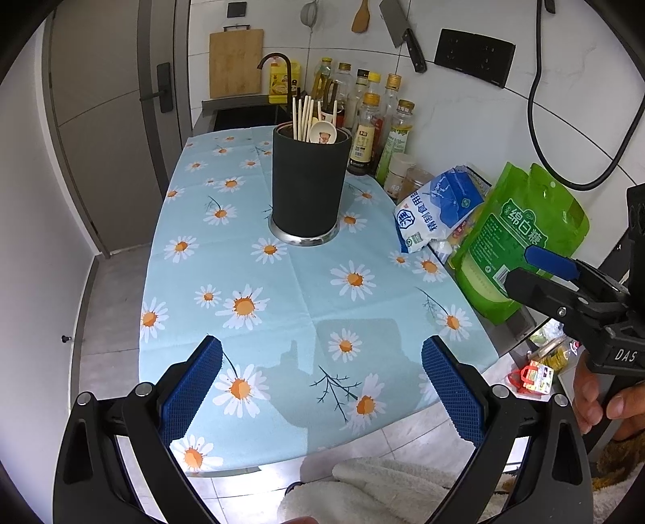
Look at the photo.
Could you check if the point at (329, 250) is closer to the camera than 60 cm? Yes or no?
Yes.
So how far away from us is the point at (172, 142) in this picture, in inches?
The point at (172, 142) is at a depth of 41.0 in.
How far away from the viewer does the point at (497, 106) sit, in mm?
The z-distance from the camera to the point at (497, 106) is 255 mm.
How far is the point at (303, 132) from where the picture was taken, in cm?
The point at (303, 132) appears at a camera distance of 33.3 cm.
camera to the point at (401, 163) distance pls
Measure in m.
From the lens, the point at (401, 163) is about 0.441 m away.
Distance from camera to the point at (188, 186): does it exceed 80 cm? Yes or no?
No.
